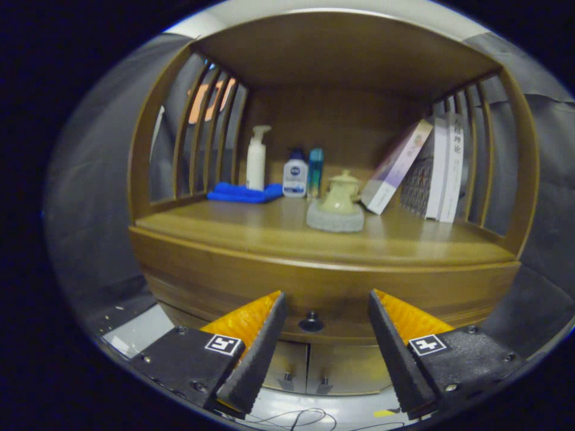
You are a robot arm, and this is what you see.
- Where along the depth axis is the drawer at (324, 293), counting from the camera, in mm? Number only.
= 152
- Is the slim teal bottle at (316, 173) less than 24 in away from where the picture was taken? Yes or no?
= yes
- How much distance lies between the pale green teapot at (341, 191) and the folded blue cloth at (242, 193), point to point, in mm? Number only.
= 225
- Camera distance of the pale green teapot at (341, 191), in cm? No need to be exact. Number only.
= 24
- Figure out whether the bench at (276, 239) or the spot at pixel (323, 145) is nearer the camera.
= bench at (276, 239)
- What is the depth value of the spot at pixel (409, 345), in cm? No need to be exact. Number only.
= 5
